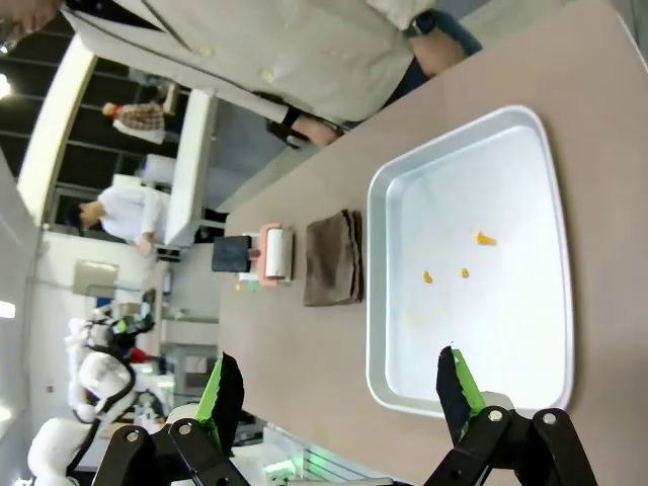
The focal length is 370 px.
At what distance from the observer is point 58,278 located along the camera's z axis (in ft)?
15.19

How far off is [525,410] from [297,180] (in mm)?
672

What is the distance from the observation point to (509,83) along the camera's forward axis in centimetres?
40.2

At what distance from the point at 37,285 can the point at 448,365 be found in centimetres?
610.8

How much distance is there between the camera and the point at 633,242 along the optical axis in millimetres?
264

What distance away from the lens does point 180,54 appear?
575 millimetres

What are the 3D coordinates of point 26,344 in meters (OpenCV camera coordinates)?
(-4.272, 1.359, 3.961)

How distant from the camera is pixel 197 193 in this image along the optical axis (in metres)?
1.93

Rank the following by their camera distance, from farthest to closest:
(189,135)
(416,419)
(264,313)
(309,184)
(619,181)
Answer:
1. (189,135)
2. (264,313)
3. (309,184)
4. (416,419)
5. (619,181)

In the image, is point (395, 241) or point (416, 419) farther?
point (395, 241)

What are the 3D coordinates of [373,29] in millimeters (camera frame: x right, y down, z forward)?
(85, -379, 555)

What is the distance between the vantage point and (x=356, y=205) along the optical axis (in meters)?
0.64

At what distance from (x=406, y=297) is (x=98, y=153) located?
6.57 metres

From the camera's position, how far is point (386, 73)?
632 mm

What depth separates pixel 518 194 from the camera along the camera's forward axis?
1.261 ft

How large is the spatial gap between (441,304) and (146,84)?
273.82 inches

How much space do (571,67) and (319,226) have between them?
0.51m

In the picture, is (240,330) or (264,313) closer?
(264,313)

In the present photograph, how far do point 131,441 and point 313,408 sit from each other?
2.069ft

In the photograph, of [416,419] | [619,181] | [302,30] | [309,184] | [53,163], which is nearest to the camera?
[619,181]

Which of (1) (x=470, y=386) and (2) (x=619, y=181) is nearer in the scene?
(1) (x=470, y=386)

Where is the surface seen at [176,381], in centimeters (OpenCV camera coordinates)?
(-93.4, 83.1, 212.7)

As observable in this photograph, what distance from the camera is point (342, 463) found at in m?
0.74
